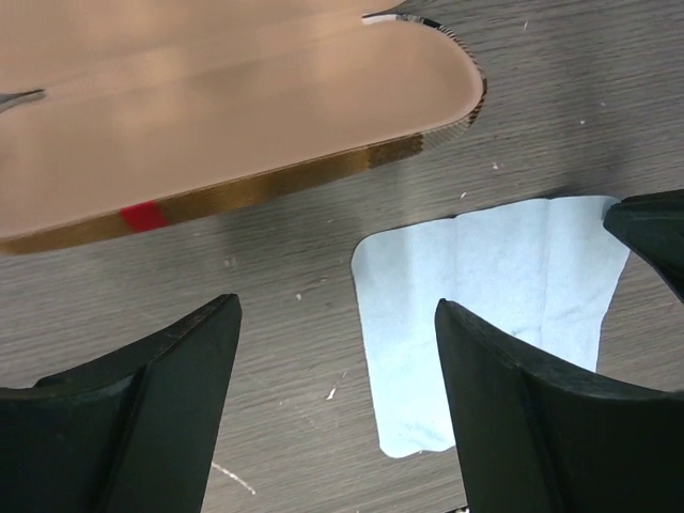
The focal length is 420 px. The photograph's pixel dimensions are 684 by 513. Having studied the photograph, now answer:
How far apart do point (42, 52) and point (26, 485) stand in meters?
0.139

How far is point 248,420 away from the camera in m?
0.205

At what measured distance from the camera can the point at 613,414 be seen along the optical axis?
0.174ft

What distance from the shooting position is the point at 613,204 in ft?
0.608

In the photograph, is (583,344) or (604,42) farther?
(583,344)

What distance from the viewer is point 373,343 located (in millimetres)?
204

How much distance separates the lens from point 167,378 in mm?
89

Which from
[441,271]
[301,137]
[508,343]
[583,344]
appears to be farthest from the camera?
[583,344]

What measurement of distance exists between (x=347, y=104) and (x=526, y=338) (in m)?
0.162

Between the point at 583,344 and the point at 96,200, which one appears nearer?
the point at 96,200

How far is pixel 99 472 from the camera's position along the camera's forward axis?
66mm

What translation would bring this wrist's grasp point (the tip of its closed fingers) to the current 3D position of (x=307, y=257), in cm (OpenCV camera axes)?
(-1.3, -1.7, 3.2)

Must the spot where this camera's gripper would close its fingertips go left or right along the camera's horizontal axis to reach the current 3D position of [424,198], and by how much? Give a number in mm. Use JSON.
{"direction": "right", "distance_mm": 38}

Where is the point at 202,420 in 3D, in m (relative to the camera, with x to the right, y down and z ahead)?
(-0.038, 0.044, 0.112)

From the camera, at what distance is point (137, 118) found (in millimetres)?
147

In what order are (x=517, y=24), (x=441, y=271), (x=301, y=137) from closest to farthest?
(x=301, y=137)
(x=517, y=24)
(x=441, y=271)

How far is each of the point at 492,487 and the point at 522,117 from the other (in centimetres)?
14.8

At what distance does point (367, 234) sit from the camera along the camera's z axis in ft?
0.602

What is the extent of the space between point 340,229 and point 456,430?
0.092 meters

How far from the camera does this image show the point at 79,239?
0.360 ft

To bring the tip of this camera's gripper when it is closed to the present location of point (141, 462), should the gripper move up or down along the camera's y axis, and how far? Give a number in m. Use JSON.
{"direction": "down", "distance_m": 0.021}

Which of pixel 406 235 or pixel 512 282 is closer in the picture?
pixel 406 235

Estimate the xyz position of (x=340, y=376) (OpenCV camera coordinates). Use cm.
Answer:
(-0.1, 5.9, 20.8)

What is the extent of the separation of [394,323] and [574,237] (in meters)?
0.100

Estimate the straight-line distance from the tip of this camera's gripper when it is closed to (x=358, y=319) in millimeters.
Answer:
51

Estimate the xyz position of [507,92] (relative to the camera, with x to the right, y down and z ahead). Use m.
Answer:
(0.069, -0.069, 0.174)

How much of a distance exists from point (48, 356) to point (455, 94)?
0.187 meters
